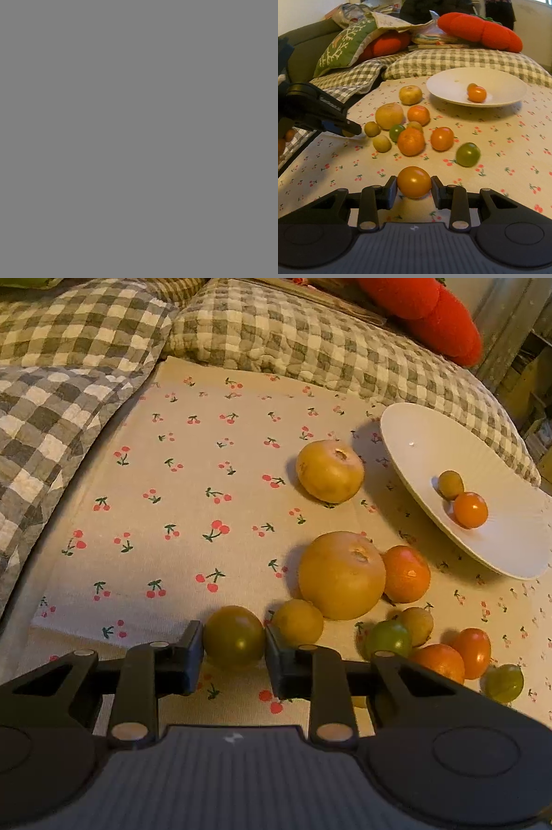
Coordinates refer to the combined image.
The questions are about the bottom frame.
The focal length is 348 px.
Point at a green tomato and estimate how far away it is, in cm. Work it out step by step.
Location: (234, 639)
Opposite edges: (234, 605), (234, 668)
Apparent size = 668 - 605 = 63 px
Actual size ~ 2.9 cm
Depth = focal length * actual size / apparent size = 348 * 2.9 / 63 = 16.0 cm
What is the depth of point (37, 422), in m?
0.18
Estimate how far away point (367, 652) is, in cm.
18.2
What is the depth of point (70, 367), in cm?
23.2
